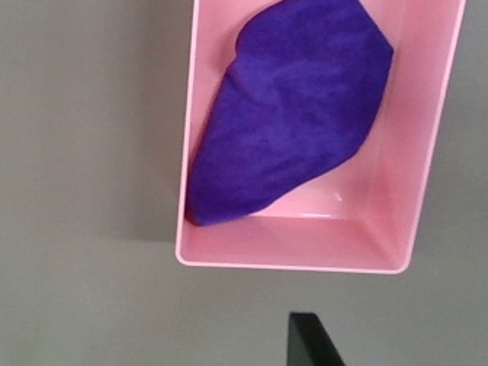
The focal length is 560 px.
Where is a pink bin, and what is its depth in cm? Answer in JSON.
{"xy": [350, 218], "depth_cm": 66.8}
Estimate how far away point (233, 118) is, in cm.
61.3
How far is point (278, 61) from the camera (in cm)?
58.9
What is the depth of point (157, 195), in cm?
65.7
